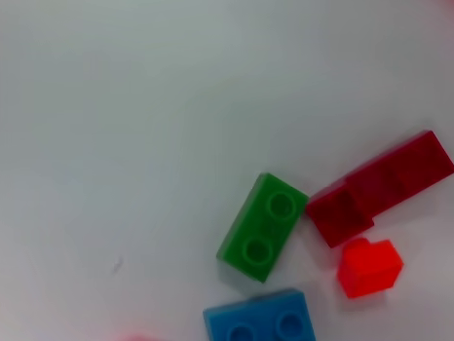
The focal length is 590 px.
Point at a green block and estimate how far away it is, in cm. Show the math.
Position in the image: (262, 227)
Edges: (239, 270), (286, 183)
Size in the image = sqrt((286 - 239)^2 + (270 - 183)^2) = 99 px
Real size: about 3.1 cm
Distance = focal length * real size / size in the image = 590 * 3.1 / 99 = 18.5 cm
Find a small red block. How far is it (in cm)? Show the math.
Position in the image: (369, 268)
Edges: (337, 274), (399, 256)
Size in the image = sqrt((399 - 337)^2 + (274 - 256)^2) = 65 px
Real size: about 2.0 cm
Distance = focal length * real size / size in the image = 590 * 2.0 / 65 = 18.2 cm
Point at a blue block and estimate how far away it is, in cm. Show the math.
Position in the image: (260, 324)
Edges: (204, 315), (309, 315)
Size in the image = 309 - 204 = 105 px
Real size: about 3.2 cm
Distance = focal length * real size / size in the image = 590 * 3.2 / 105 = 18.0 cm
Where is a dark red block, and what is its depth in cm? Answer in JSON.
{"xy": [382, 187], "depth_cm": 19.5}
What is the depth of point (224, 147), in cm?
19.9
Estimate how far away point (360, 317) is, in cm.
19.5
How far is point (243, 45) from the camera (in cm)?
20.6
